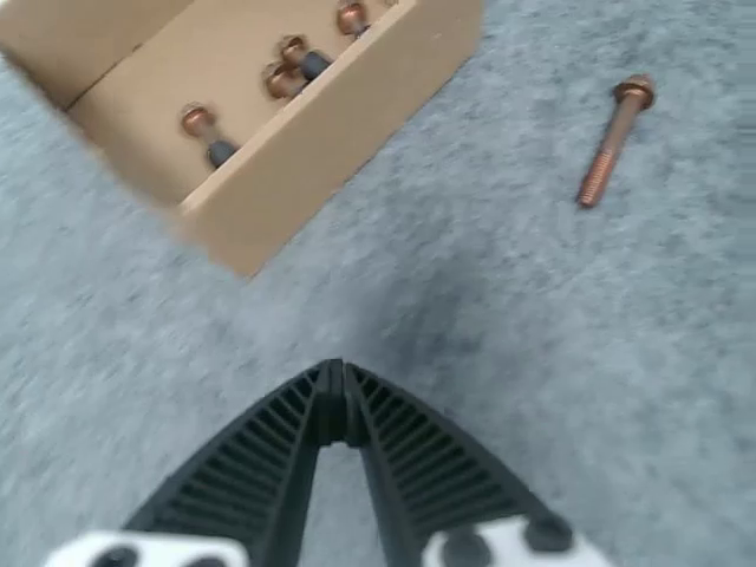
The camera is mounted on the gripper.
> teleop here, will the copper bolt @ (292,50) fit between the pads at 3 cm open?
yes
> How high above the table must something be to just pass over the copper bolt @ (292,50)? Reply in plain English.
The top of the copper bolt @ (292,50) is 1.7 cm above the table.
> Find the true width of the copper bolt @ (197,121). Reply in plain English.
The true width of the copper bolt @ (197,121) is 1.7 cm.
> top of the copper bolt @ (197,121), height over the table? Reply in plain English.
The top of the copper bolt @ (197,121) is 1.9 cm above the table.
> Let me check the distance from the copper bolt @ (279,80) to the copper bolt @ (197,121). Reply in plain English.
A straight line from the copper bolt @ (279,80) to the copper bolt @ (197,121) would be 5.0 cm long.
